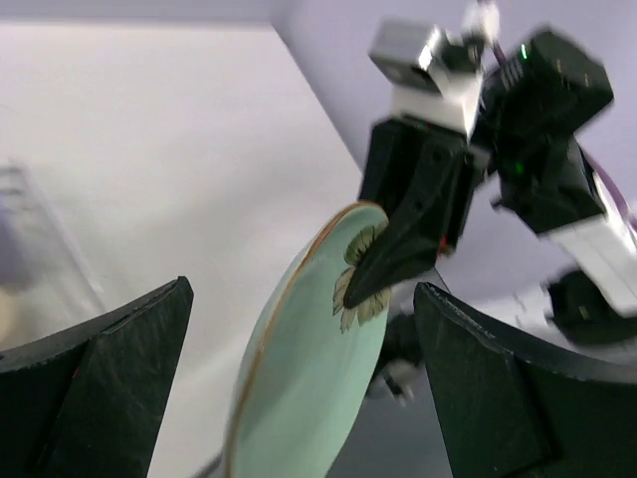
In this image, the depth of the spot at pixel (180, 290) is roughly 140 mm.
The depth offset of the spot at pixel (304, 226) relative to the spot at pixel (587, 364) is 700 mm.
In this image, the depth of the spot at pixel (76, 176) is roughly 547 mm.
Between the spot at pixel (180, 290) and the spot at pixel (528, 251), the distance is 831 mm.
In camera coordinates, the spot at pixel (528, 251) has a depth of 811 mm.
The spot at pixel (532, 159) appears at a camera distance of 315 mm.
From where the picture was taken, the spot at pixel (482, 421) is about 88 mm away.
